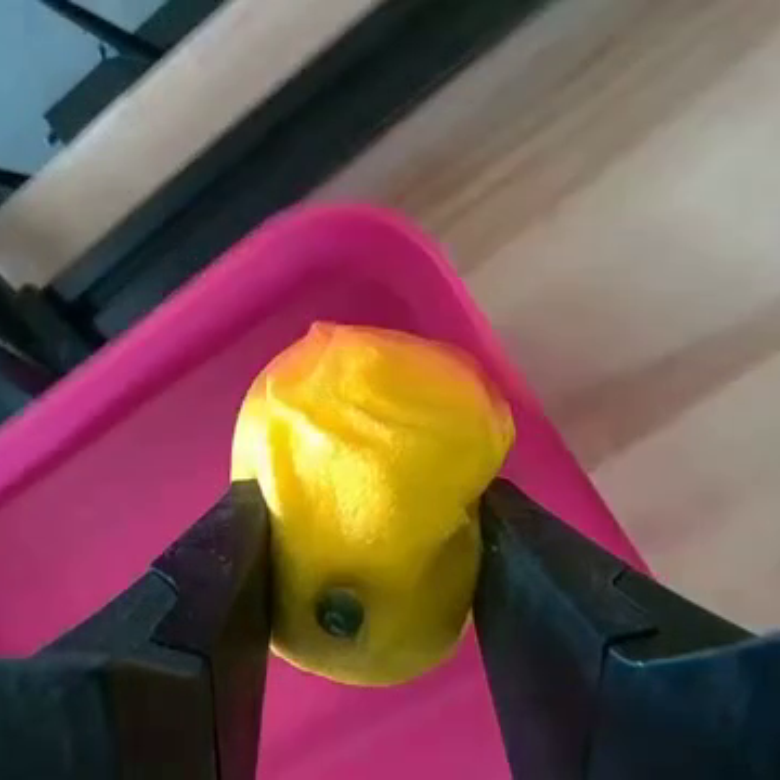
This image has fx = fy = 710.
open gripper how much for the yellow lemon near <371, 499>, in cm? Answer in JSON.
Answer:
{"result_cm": 3.6}
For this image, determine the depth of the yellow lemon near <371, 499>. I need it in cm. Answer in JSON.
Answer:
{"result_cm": 8.9}
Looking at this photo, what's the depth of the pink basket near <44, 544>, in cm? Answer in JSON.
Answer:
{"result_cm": 19.2}
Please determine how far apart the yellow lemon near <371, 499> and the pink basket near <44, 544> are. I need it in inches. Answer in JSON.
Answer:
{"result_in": 5.2}
